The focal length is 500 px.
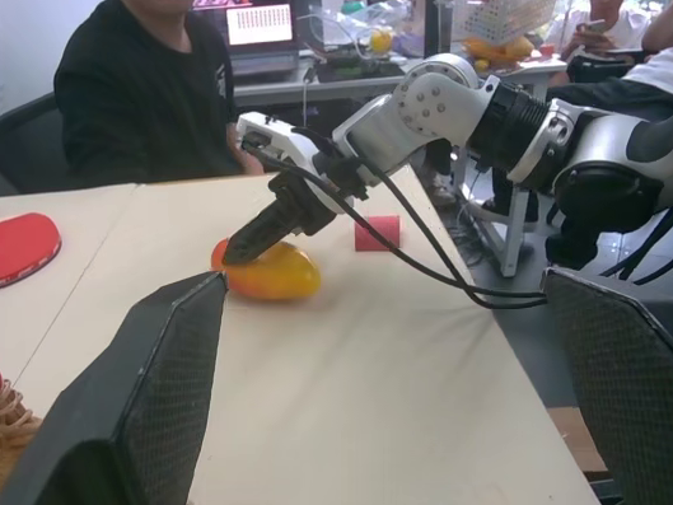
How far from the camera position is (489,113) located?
0.383m

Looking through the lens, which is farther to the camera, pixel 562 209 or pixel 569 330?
pixel 562 209

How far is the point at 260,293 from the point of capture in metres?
0.461

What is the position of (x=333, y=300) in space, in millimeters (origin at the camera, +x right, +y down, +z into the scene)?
(-3, 45, 468)

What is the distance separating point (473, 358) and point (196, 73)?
0.852 metres

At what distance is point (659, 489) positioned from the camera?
0.232 ft

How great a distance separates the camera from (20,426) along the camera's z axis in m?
0.232

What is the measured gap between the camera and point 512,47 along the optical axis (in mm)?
1265

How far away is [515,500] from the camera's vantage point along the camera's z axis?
0.303 meters

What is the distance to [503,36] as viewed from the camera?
1.213 m

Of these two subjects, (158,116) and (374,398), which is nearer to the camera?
(374,398)

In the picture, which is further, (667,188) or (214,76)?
(214,76)

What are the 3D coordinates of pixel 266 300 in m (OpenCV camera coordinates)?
(-0.066, 0.045, 0.472)

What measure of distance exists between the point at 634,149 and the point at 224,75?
96.9cm

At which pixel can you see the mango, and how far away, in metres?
(274, 272), 0.452 metres

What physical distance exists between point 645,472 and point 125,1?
3.498 ft

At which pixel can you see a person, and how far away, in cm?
(144, 82), 90.7 cm

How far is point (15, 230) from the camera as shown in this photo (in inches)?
24.66

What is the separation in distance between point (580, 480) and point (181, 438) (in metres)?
0.319
